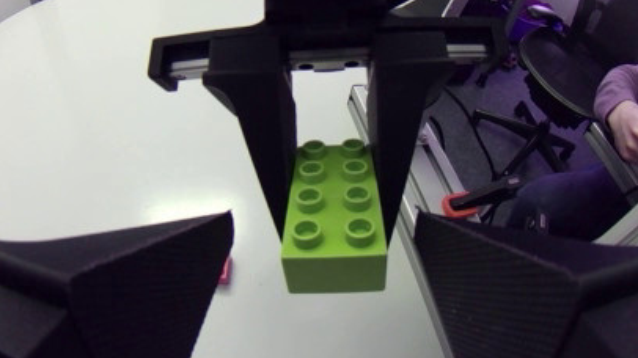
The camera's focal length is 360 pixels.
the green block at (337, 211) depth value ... 11.7 centimetres
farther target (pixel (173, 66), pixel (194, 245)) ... Pixel (173, 66)
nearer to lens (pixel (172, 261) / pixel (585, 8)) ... Pixel (172, 261)
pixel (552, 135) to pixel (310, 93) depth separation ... 94.7 centimetres
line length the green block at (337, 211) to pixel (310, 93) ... 41.5 centimetres
